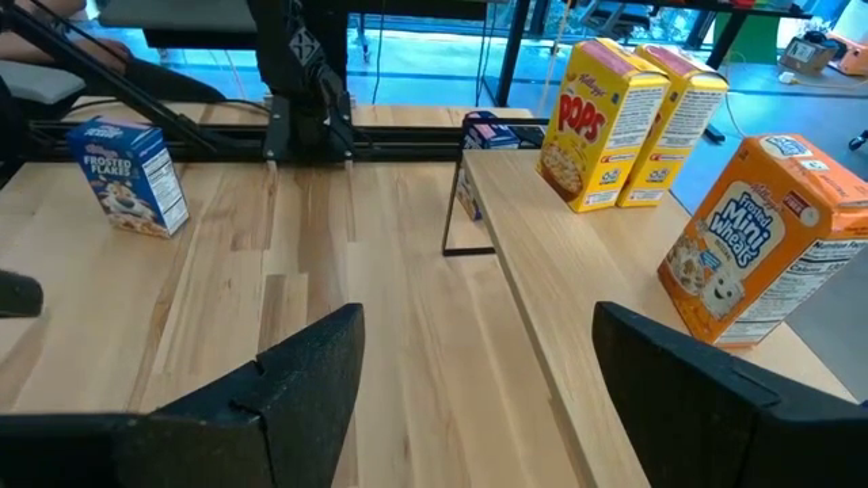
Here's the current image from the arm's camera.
What lateral direction should the gripper take to retreat from the blue box at (x=492, y=136)? left
Is moving the gripper left a move away from the yellow box at (x=613, y=86)? (Y/N) Y
Moving the yellow box at (x=613, y=86) so it sits at the blue box at (x=492, y=136): farther from the camera, or closer to the camera? farther
